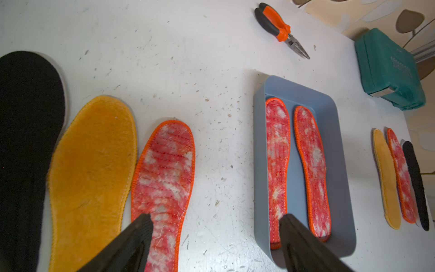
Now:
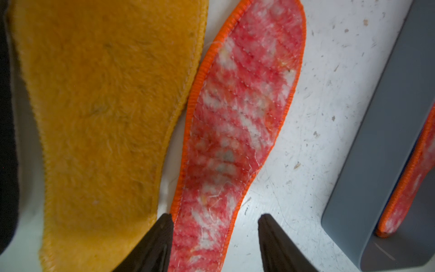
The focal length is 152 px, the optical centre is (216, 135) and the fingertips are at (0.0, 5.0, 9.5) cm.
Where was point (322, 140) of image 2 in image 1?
[229, 181]
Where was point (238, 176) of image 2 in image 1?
[171, 220]
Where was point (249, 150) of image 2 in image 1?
[174, 202]
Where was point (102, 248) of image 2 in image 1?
out of view
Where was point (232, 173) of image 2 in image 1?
[167, 219]
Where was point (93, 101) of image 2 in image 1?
[81, 200]
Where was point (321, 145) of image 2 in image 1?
[230, 185]
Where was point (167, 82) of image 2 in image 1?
[119, 179]
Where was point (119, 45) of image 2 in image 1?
[94, 170]
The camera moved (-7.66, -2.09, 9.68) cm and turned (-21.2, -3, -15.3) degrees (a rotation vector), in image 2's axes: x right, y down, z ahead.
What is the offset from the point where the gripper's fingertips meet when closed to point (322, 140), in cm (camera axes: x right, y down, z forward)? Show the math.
Match in image 1: (229, 181)
Lens distortion: small
Corrected for the turn = (229, 181) rotated by (21.2, 3, 15.3) degrees = (232, 127)
Disparity in x = 232 - 322 = -90 px
Pixels from centre = 232 - 216 = 16 px
Depth = (focal length × move right - pixels from centre × move ahead) / disparity = (152 × (-7.66) - 16 × 9.68) / (-90) = (-1164.32 - 154.88) / (-90) = -1319.2 / (-90) = 14.7 cm
Right of the camera = (x - centre x) × depth / focal length = (322 - 216) × 14.7 / 152 = 10.3 cm
Down from the camera = (y - centre y) × depth / focal length = (140 - 135) × 14.7 / 152 = 0.5 cm
From the fingertips = (right, down, depth) - fingertips = (10.3, 0.5, 14.7) - (0.0, 5.0, 9.5) = (10.3, -4.5, 5.2) cm
If I closed now, would that point be between the fingertips? no
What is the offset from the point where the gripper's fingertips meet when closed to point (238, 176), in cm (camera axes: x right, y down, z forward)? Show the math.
Match in image 1: (171, 220)
Lens distortion: small
Corrected for the turn = (171, 220) rotated by (21.2, 3, 15.3) degrees = (172, 145)
Disparity in x = 172 - 238 = -66 px
Pixels from centre = 172 - 216 = -44 px
Depth = (focal length × move right - pixels from centre × move ahead) / disparity = (152 × (-7.66) - (-44) × 9.68) / (-66) = (-1164.32 - (-425.92)) / (-66) = -738.4 / (-66) = 11.2 cm
Right of the camera = (x - centre x) × depth / focal length = (238 - 216) × 11.2 / 152 = 1.6 cm
Down from the camera = (y - centre y) × depth / focal length = (176 - 135) × 11.2 / 152 = 3.0 cm
From the fingertips = (right, down, depth) - fingertips = (1.6, 3.0, 11.2) - (0.0, 5.0, 9.5) = (1.6, -2.0, 1.7) cm
If I closed now, would that point be between the fingertips? no
